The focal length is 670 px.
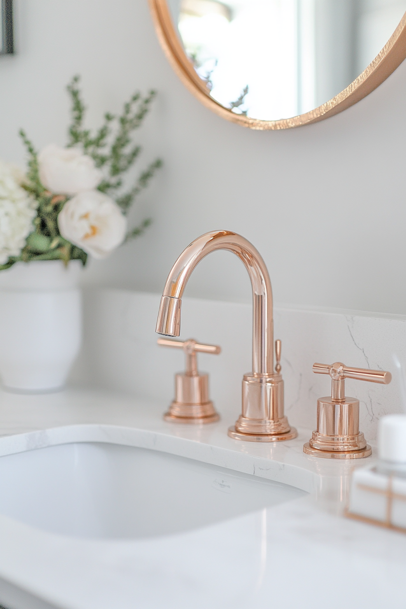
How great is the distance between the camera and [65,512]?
36.2 inches

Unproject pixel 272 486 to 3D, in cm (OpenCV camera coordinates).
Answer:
(8, 21, 76)

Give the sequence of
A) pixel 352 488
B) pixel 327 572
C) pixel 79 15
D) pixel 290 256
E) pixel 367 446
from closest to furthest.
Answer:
pixel 327 572 → pixel 352 488 → pixel 367 446 → pixel 290 256 → pixel 79 15

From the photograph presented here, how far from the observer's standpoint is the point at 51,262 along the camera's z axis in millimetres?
1068

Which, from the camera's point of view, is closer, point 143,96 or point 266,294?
point 266,294

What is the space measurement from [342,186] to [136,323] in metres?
0.41

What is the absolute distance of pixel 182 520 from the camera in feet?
2.77

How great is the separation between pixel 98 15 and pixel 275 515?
3.10 ft

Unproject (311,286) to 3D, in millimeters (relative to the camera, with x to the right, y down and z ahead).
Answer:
(152, -25, 935)

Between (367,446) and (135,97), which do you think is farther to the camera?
(135,97)

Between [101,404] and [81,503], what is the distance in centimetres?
17

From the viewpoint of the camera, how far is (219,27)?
38.1 inches

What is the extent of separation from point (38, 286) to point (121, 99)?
36cm

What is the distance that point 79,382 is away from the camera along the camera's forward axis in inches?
47.6

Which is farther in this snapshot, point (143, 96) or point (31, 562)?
point (143, 96)

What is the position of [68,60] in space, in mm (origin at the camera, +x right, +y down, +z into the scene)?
(-251, -455, 1245)

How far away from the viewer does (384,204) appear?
853 millimetres

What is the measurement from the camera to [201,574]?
49cm

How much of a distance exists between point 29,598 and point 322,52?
0.72 m

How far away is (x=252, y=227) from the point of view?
998 millimetres

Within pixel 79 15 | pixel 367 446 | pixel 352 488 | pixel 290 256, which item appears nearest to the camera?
pixel 352 488

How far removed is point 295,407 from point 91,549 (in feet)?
1.43

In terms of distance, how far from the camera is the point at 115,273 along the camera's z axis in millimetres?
1205
